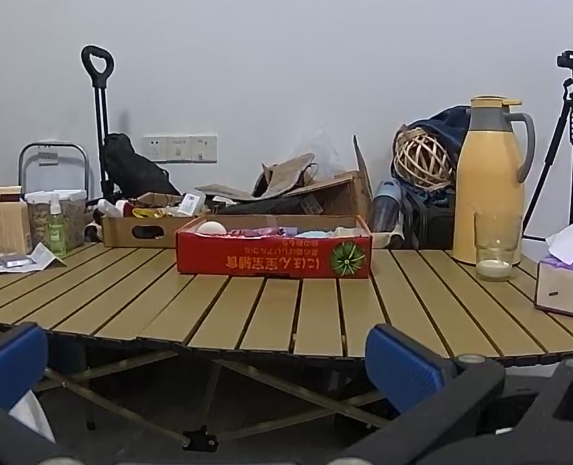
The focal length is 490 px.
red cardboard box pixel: (274, 254)
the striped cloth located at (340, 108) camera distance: Striped cloth not visible.
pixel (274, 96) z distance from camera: 60.7in.
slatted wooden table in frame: Yes.
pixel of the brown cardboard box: (144, 229)
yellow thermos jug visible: Yes.
